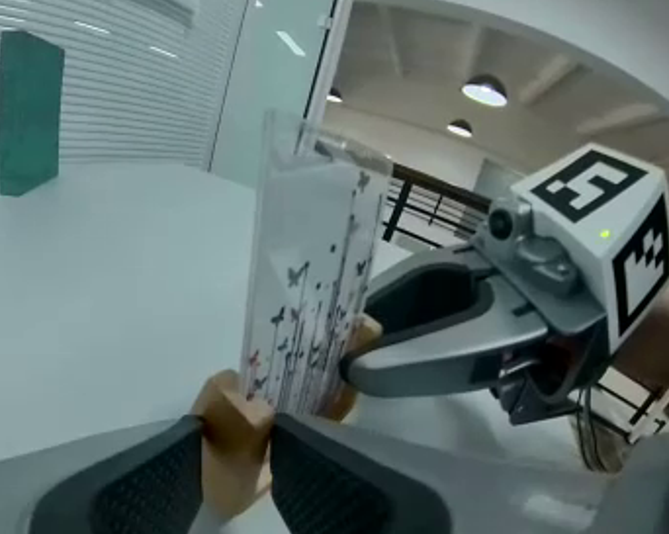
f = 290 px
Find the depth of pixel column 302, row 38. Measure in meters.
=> 1.464 meters
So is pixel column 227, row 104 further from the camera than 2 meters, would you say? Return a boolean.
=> false
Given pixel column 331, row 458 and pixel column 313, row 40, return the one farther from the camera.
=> pixel column 313, row 40
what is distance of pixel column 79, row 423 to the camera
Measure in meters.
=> 0.109 meters
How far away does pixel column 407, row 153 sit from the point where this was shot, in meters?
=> 5.125 meters
